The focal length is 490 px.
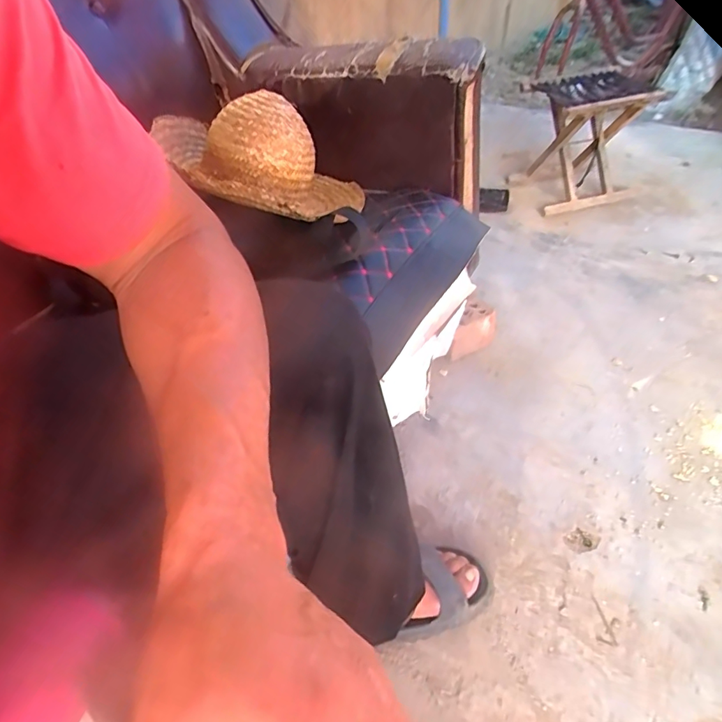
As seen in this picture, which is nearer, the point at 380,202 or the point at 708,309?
the point at 380,202

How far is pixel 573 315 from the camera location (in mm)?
1085

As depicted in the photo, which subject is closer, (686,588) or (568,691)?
(568,691)

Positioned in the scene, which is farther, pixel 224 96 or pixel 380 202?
pixel 224 96

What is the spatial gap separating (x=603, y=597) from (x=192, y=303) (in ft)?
2.297

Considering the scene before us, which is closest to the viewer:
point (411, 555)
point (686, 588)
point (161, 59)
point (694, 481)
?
point (411, 555)

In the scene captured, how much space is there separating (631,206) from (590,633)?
1.162 meters

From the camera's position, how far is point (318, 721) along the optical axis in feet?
0.489

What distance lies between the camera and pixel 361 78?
2.752ft

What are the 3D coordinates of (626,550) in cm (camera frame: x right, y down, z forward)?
(39.9, 28.6, 73.2)

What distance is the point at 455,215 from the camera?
802mm

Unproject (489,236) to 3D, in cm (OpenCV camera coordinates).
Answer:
(36.7, -35.6, 139.0)

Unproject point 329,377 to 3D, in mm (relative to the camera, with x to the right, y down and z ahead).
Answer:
(-25, 13, 386)

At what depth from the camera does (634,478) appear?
0.810m

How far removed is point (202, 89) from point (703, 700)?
1.254 metres

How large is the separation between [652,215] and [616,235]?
0.161 metres

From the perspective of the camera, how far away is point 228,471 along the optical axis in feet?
0.750

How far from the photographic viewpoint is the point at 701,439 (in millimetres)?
848

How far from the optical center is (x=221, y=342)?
10.97 inches

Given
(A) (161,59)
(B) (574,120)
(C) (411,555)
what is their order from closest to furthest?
1. (C) (411,555)
2. (A) (161,59)
3. (B) (574,120)

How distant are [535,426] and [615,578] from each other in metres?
0.284

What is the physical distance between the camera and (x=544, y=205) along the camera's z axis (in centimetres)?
141.1

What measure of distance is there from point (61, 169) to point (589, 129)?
140.6 cm
